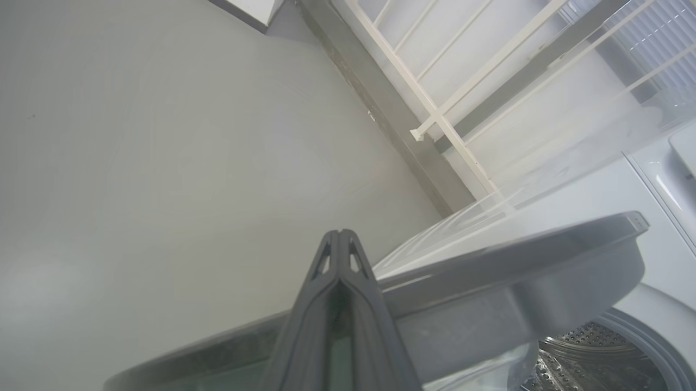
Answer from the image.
Point <281, 75> is how far from the camera?
a) 1.975 metres b) 1.105 metres
b) 1.105 metres
Estimate depth: point <167, 193>.
a) 0.356 metres b) 0.650 metres
b) 0.650 metres
What's the depth of point <378, 68> in this frame?
a) 1.238 metres b) 2.165 metres
a) 1.238 metres
Is point <137, 152> less than 1 metre from the camera?
a) No b) Yes
b) Yes
What is the distance between the camera and point <106, 125>?
a) 1.164 metres b) 0.208 metres c) 0.656 metres d) 0.369 metres
c) 0.656 metres
Is point <370, 240> nearer than 1.4 metres to the camera or not?
a) No b) Yes
b) Yes
How far into the scene is point <263, 267>, counting from the camera?
a) 0.675 metres b) 0.420 metres c) 1.085 metres
a) 0.675 metres
